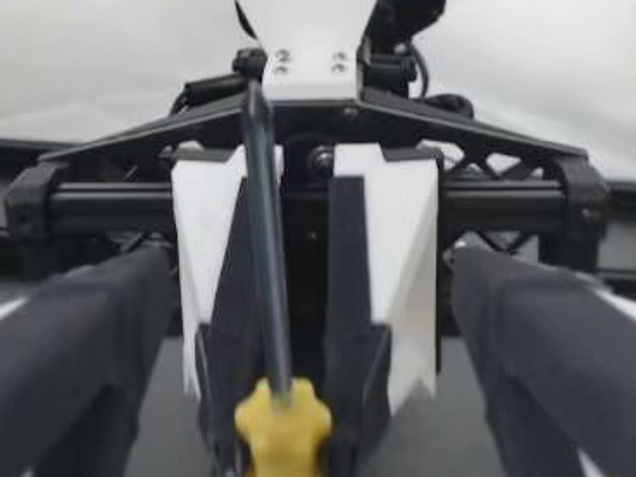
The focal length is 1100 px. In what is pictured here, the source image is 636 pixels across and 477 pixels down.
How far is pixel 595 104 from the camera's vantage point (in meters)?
0.898

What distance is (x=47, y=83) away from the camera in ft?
3.054

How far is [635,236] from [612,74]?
14.9 centimetres

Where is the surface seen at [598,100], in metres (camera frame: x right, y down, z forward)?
(0.229, -0.113, 0.895)

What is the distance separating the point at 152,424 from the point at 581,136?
49.6cm

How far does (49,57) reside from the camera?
92.2cm

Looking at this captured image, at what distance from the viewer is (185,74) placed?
3.138ft

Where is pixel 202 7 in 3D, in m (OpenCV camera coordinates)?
(-0.098, -0.197, 0.933)

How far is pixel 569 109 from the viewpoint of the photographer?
35.73 inches

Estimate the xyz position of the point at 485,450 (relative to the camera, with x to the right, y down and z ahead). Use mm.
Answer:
(85, 108, 563)

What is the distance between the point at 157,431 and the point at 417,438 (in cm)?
13.3

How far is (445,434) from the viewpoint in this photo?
0.575m

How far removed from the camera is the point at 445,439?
570 mm

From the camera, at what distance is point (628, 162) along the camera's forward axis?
2.978 feet

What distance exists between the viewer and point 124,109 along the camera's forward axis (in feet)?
3.140
